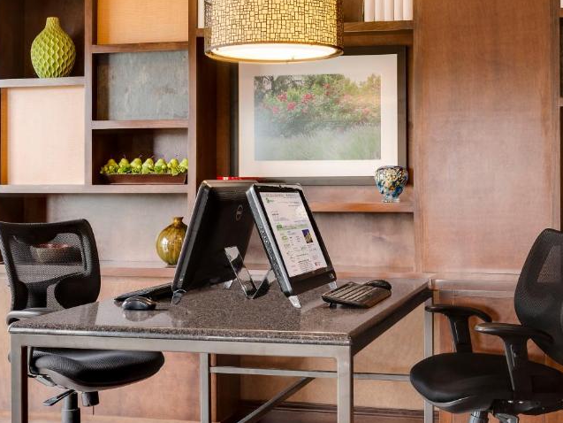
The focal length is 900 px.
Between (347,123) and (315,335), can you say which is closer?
(315,335)

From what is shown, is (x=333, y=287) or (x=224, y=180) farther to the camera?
(x=224, y=180)

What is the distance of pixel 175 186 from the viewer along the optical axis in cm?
452

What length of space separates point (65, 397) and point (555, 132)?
2469 mm

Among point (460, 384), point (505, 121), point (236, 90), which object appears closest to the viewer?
point (460, 384)

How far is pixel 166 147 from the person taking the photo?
491 cm

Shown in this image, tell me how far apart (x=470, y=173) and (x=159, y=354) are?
5.32ft

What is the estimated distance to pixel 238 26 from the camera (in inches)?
115

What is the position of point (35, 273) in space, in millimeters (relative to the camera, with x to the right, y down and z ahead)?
(-1030, 261, 3761)

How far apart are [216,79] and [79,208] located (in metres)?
1.07

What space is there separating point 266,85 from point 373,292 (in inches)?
75.8

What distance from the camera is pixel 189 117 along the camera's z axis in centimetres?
450

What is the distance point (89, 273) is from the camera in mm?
3927

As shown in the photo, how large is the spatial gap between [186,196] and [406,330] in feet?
4.52

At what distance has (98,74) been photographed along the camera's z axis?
4707mm

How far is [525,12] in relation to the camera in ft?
13.3

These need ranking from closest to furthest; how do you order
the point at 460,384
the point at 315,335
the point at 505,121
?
the point at 315,335
the point at 460,384
the point at 505,121

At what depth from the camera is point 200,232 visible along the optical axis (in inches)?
115

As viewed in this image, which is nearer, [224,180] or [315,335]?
[315,335]

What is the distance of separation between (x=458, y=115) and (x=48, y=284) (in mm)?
1978

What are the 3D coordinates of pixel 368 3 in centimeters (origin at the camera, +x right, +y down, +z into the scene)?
(42, -100, 435)

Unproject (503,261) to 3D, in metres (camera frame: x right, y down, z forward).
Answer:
(1.01, 0.23, 4.08)

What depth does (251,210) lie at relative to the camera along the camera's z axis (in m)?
2.95
